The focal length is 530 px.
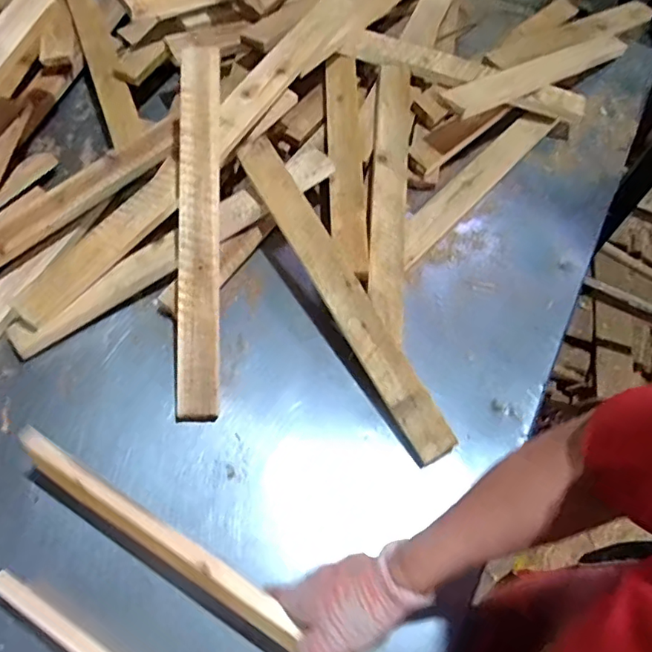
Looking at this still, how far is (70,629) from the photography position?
0.463 metres

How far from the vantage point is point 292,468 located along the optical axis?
0.629m

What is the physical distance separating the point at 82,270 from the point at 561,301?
69.0 centimetres

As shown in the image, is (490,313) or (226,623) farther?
(490,313)

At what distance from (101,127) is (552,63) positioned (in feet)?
2.679

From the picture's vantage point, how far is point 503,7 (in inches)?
50.26

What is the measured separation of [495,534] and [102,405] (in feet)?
1.602

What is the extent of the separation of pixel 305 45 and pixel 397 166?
0.827 ft

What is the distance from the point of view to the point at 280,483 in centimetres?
61.6

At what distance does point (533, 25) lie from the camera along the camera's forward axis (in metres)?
1.161

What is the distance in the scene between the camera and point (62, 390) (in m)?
0.661

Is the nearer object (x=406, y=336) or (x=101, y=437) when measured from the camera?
(x=101, y=437)

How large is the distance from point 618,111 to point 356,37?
0.523m

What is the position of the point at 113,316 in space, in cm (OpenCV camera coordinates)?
(-29.8, -1.0, 73.4)

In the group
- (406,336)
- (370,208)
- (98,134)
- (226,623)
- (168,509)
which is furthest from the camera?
(98,134)

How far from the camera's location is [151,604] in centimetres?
52.8

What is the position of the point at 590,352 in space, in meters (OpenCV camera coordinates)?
(0.609, 0.068, 1.241)

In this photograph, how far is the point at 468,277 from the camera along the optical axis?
32.30 inches

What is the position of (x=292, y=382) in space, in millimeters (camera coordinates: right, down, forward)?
(-45, 78, 688)

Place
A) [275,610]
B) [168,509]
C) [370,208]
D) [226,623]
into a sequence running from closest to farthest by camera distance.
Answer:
1. [275,610]
2. [226,623]
3. [168,509]
4. [370,208]

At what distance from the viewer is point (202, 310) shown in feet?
2.181

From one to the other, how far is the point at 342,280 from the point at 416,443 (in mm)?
232

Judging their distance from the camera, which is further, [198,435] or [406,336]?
[406,336]
